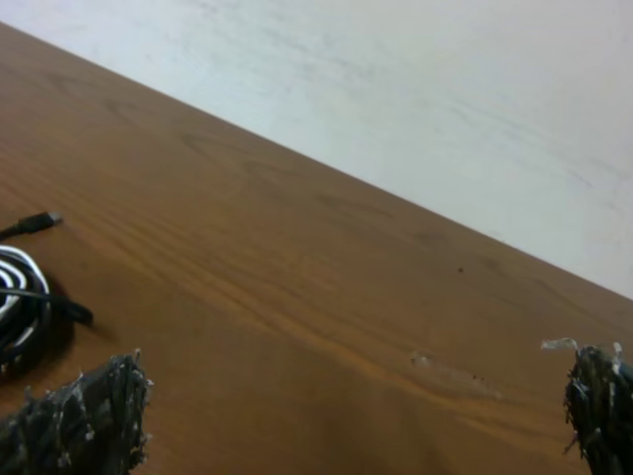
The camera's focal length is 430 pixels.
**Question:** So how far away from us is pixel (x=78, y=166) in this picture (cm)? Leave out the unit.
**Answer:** 42.6

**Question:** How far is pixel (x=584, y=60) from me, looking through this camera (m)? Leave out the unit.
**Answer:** 0.452

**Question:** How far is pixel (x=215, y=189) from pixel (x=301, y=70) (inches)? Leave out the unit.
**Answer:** 8.3

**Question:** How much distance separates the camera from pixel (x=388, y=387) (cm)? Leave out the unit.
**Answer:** 31.5

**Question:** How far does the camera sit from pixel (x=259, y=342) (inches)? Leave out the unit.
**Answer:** 12.4

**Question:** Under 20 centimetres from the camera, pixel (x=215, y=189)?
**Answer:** no

